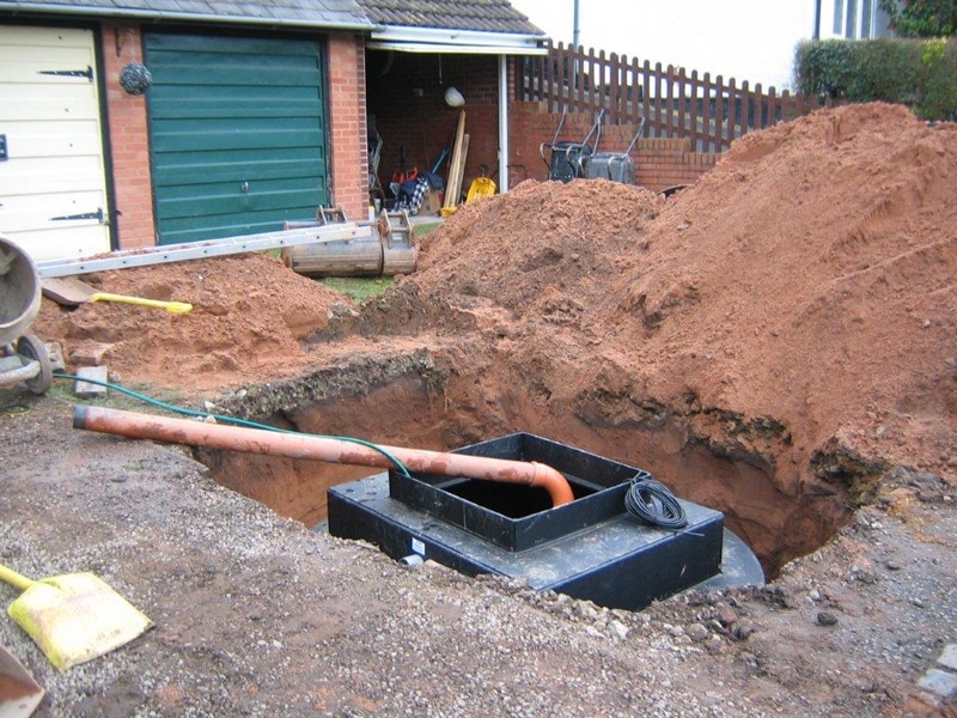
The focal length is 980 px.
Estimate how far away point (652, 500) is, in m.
4.82
